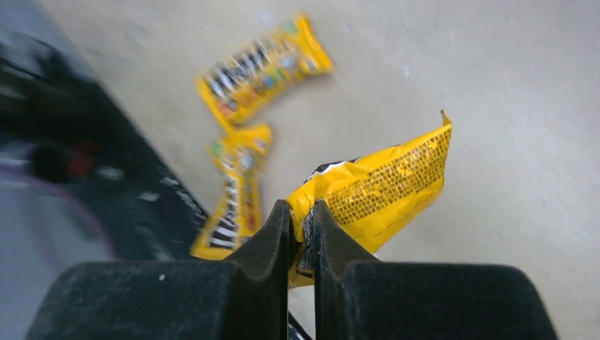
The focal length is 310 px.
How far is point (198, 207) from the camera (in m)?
0.320
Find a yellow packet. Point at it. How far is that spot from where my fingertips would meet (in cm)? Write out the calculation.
Where the fingertips would meet: pixel (302, 206), depth ≈ 15.0 cm
Yellow packet: pixel (378, 188), depth ≈ 14.8 cm
Ahead = object depth − fingertip depth = 14.8 − 15.0 = -0.2 cm
Right of the fingertips ≈ 3.6 cm
Down from the fingertips ≈ -0.9 cm
Total distance = √(ahead² + right² + down²) = √((-0.2)² + 3.6² + (-0.9)²) = 3.7 cm
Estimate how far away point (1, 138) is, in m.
0.269
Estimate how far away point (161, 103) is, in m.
0.344
